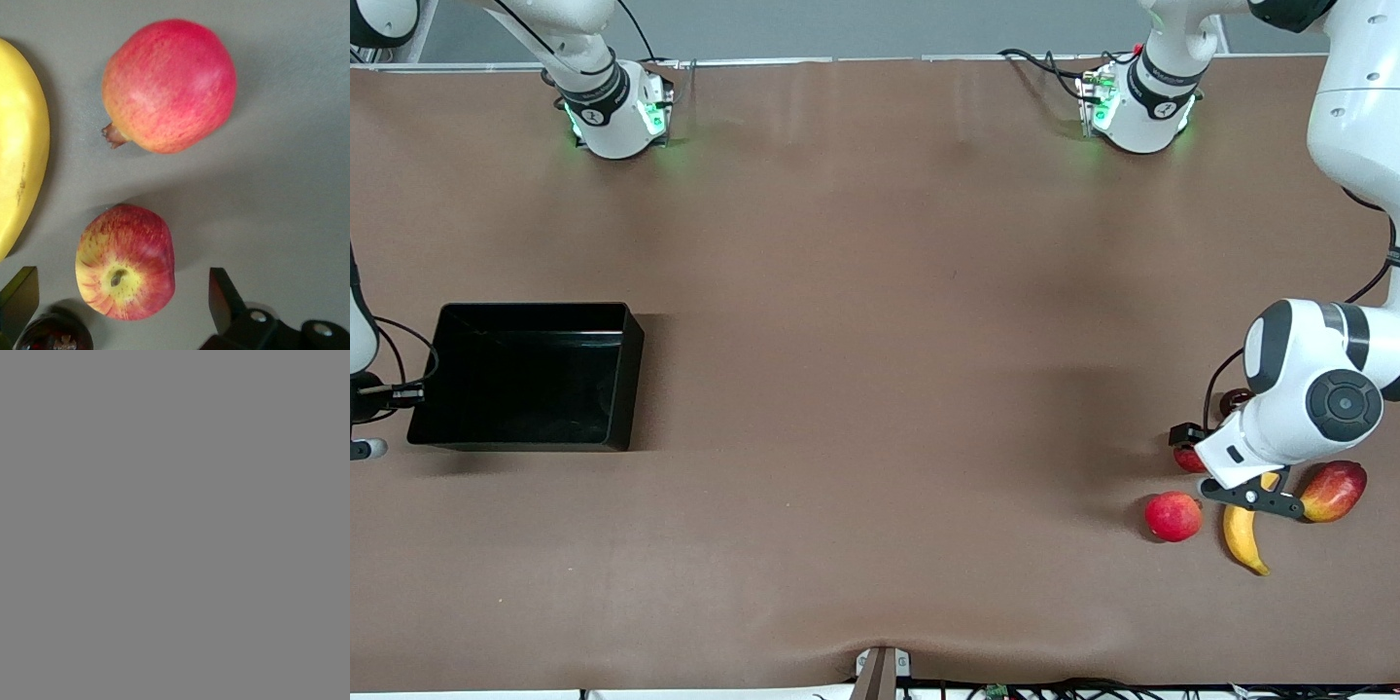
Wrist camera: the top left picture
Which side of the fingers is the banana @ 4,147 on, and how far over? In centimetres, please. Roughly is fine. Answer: Left by 8 centimetres
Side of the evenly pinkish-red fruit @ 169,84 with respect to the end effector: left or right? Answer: Right
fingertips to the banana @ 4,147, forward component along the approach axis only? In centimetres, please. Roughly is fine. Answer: Approximately 4 centimetres
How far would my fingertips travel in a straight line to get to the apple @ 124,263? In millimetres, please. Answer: Approximately 13 millimetres
